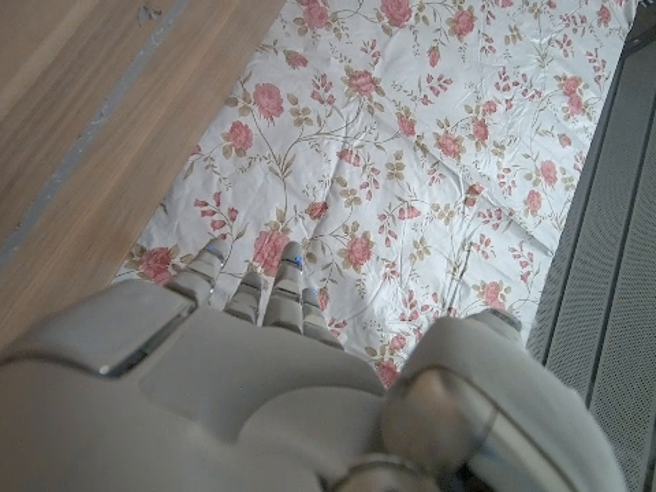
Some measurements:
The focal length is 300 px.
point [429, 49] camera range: 73.4 cm
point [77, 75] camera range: 21.4 cm
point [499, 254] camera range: 76.0 cm
